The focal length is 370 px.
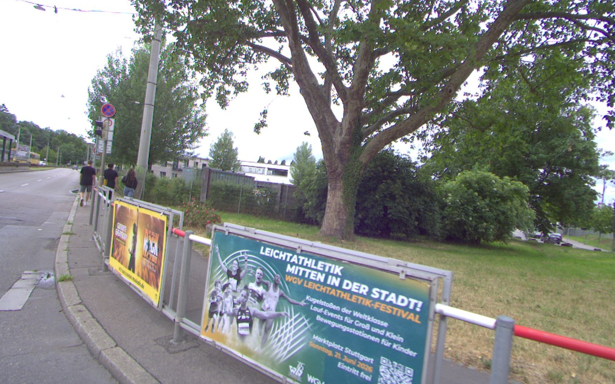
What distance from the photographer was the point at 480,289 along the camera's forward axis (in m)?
7.09

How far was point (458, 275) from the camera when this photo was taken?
8.60 metres

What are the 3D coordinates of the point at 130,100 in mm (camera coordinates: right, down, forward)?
(-12775, -6372, 26828)

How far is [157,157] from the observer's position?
1169 inches

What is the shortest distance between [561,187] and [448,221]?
11.7 metres

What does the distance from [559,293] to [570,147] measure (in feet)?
66.5

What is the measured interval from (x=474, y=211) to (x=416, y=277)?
517 inches

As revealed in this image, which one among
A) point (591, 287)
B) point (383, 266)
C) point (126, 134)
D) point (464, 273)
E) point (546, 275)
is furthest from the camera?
point (126, 134)

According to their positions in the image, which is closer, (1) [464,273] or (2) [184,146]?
(1) [464,273]

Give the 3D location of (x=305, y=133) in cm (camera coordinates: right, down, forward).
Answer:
(-5, -190, 1258)

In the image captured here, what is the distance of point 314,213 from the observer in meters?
17.9

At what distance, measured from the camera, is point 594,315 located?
6140 mm

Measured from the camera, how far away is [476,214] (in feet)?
61.5

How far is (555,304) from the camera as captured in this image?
6.63 metres

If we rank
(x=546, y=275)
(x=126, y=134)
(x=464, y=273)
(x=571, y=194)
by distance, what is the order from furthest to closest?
(x=126, y=134), (x=571, y=194), (x=546, y=275), (x=464, y=273)

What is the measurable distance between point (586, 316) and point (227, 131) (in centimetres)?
6021

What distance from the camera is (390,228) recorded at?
56.9 ft

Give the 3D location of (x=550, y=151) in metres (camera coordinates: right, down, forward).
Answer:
(18.12, -2.90, 27.96)

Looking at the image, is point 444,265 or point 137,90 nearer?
point 444,265

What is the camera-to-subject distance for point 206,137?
32153 millimetres

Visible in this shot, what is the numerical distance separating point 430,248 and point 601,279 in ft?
19.6

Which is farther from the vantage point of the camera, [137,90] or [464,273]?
[137,90]

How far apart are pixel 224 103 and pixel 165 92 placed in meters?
15.7
